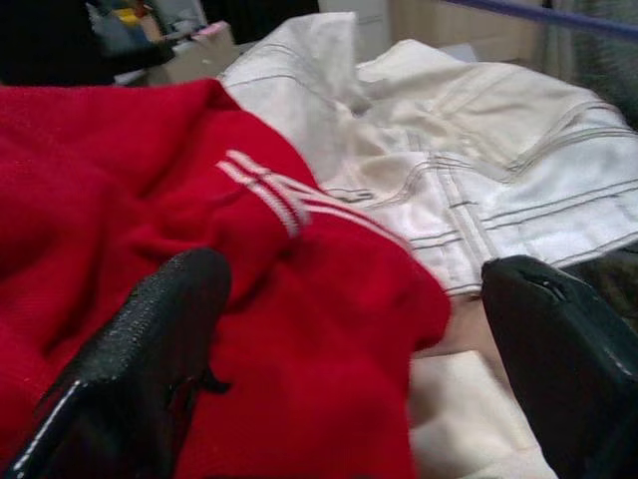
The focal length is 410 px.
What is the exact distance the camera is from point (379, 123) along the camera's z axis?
0.346 m

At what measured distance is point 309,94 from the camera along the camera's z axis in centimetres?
32.0

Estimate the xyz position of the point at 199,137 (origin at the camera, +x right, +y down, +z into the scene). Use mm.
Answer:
(-61, -53, 204)

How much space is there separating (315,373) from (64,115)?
15.2 centimetres

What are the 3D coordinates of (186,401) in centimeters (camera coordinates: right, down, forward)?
(-2.5, 3.0, 7.6)

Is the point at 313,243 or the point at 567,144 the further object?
the point at 567,144

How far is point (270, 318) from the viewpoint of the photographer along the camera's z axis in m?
0.122

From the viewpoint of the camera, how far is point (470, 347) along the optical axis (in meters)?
0.167

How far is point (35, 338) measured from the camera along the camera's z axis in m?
0.095

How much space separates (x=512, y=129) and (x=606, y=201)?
0.114 m

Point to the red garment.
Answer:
(151, 200)

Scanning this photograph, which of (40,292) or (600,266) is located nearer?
(40,292)

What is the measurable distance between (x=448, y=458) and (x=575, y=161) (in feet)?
0.612

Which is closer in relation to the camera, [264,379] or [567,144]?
[264,379]

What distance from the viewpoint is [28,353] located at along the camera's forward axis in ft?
0.279

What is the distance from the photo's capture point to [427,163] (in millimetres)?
248

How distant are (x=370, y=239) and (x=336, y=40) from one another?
10.46 inches

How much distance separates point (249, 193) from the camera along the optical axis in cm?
13.7
